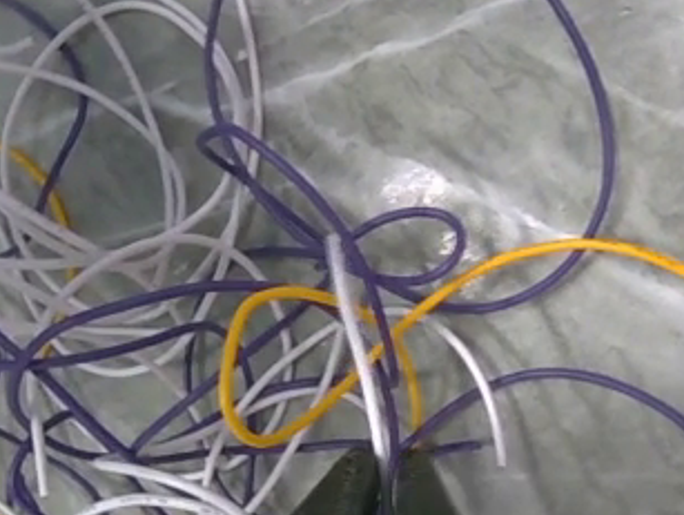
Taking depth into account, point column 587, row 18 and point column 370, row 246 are 0.062 m apart.
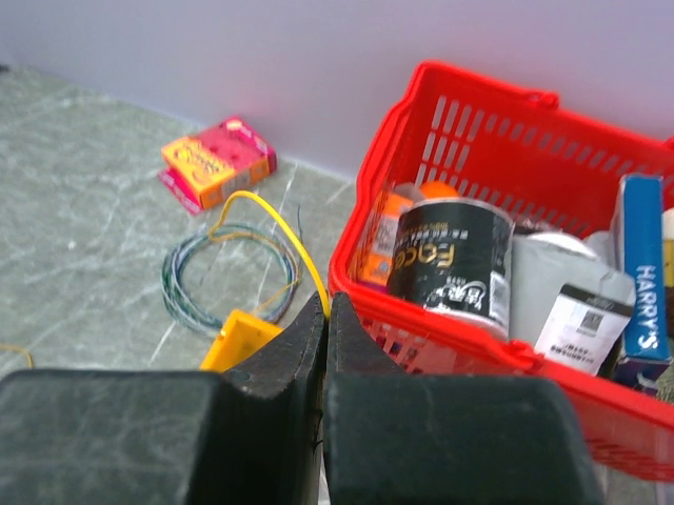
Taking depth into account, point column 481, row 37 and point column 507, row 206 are 0.222 m apart.
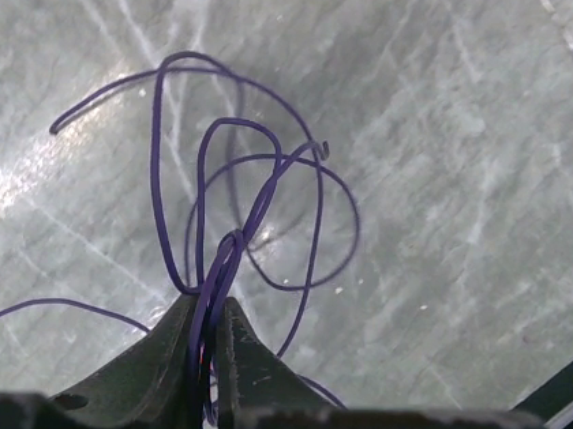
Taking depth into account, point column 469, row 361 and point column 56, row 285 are 0.206 m apart.
